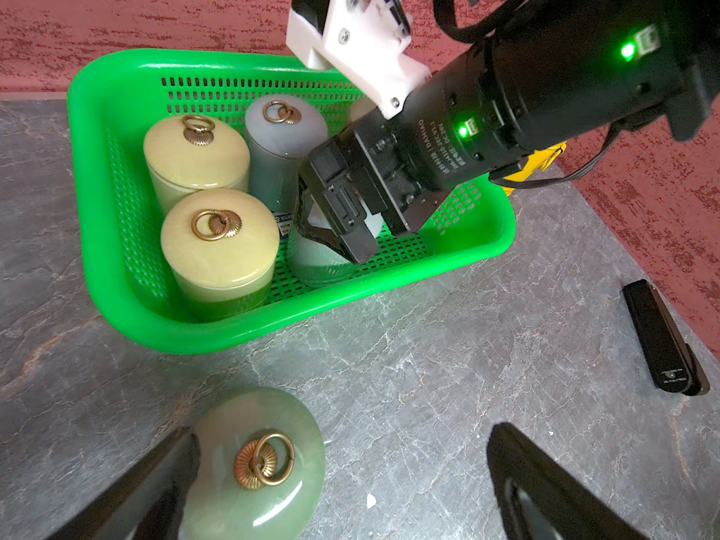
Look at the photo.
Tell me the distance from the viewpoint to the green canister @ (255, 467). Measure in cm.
15.4
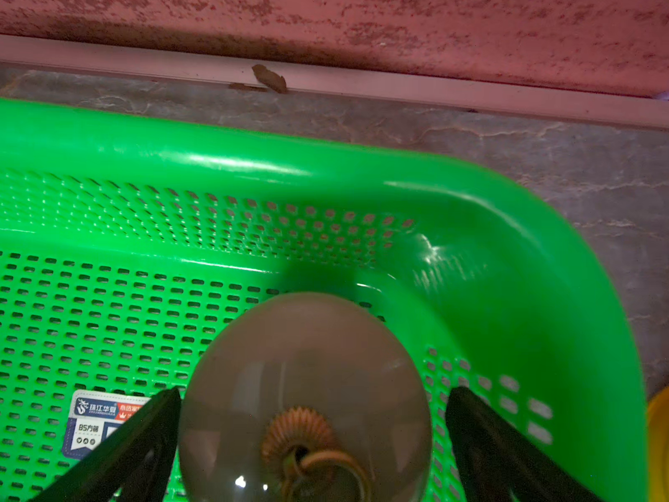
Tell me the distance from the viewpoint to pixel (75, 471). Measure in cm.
5.8
